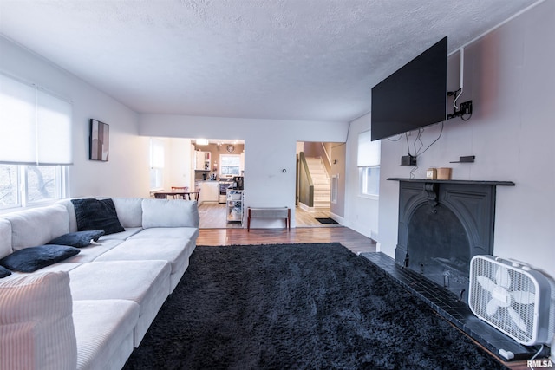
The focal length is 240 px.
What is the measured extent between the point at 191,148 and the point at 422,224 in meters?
7.33

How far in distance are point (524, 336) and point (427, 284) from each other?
0.94 metres

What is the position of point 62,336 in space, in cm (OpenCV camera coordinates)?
(-75, 53, 84)

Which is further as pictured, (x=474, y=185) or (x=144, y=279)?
(x=474, y=185)

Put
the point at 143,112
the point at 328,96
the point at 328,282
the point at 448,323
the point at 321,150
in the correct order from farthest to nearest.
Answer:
1. the point at 321,150
2. the point at 143,112
3. the point at 328,96
4. the point at 328,282
5. the point at 448,323

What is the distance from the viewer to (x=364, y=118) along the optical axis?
495 centimetres

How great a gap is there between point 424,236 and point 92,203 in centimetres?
394

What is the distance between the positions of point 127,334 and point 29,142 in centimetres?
243

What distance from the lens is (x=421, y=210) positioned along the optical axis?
2852 mm

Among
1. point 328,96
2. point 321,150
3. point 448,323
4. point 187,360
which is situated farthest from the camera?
point 321,150

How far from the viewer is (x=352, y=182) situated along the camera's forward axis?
5547 millimetres

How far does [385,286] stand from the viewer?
2646 mm

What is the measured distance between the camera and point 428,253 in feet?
8.93

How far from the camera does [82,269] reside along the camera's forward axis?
1838mm

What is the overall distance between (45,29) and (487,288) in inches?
168

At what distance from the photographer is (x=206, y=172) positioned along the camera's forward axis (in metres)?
10.1

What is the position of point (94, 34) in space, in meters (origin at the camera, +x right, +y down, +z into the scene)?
(-1.66, -1.37, 2.20)

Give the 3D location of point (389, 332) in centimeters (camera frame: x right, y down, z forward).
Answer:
(87, 115, 188)

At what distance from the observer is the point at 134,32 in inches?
85.2

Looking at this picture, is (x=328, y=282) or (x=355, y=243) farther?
(x=355, y=243)

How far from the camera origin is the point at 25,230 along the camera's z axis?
2041mm

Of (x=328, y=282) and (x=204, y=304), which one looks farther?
(x=328, y=282)

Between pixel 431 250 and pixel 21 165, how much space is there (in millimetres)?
4405
